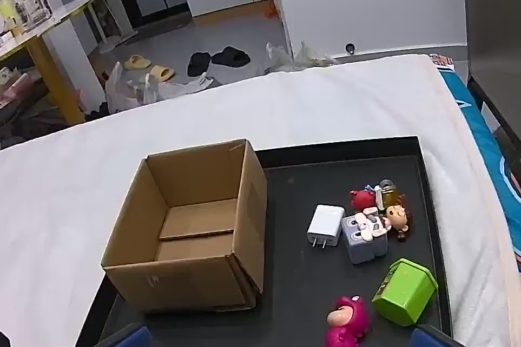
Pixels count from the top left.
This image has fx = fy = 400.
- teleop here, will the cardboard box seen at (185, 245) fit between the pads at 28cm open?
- yes
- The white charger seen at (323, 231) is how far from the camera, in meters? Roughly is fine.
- approximately 0.47m
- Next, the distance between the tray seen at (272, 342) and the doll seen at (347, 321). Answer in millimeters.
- approximately 86mm
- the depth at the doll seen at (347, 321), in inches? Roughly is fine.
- approximately 15in
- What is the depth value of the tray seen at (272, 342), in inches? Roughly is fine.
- approximately 16in
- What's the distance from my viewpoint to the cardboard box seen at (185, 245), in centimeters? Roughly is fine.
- approximately 52cm
